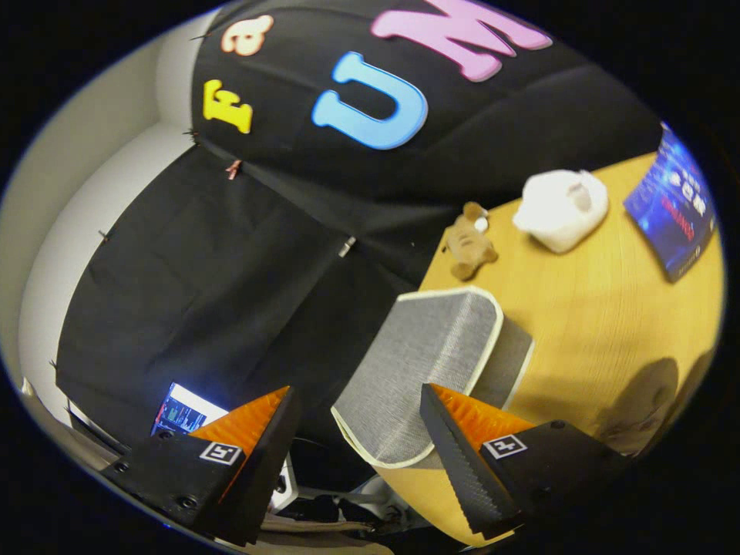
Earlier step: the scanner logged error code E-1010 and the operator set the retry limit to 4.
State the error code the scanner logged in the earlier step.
E-1010

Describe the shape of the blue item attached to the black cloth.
It is shaped like a capital letter U.

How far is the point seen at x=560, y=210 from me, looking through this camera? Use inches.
12.5

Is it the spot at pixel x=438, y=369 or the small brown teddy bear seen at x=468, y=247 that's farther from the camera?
small brown teddy bear seen at x=468, y=247

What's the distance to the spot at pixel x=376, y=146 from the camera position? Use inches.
27.2

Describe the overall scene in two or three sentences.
A gripper with orange-lined black jaws faces a light wooden table holding a grey fabric item with pale edging, a brown plush toy, a white soft object and a blue box-like item. Black cloth hangs behind the table, with large colourful letters attached to it. A lit screen is visible at the lower left.

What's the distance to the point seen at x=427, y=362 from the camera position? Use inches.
10.8

